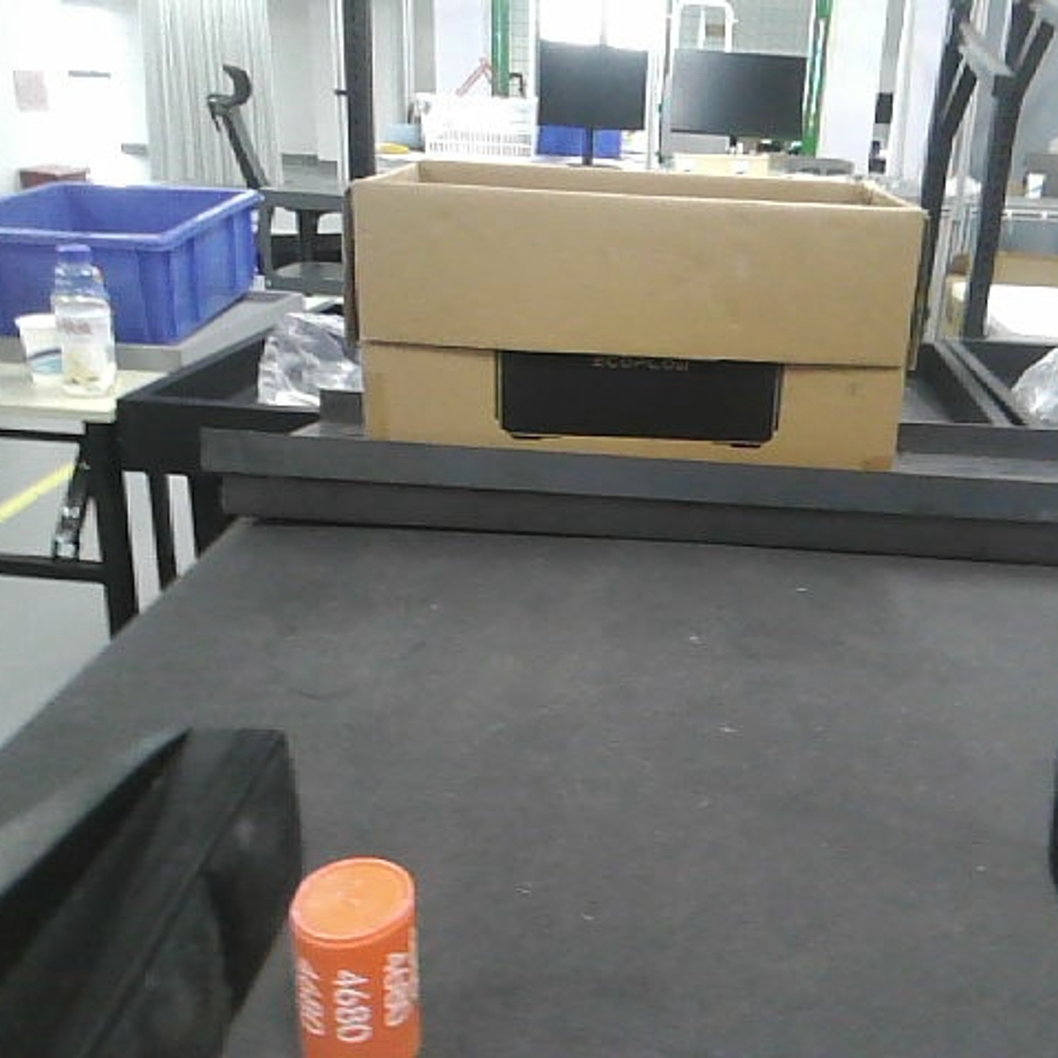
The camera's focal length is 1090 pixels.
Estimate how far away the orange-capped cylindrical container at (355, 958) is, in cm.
40.3
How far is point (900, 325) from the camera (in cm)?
91.6
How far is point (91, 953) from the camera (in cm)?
7.6
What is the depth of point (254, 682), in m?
0.72
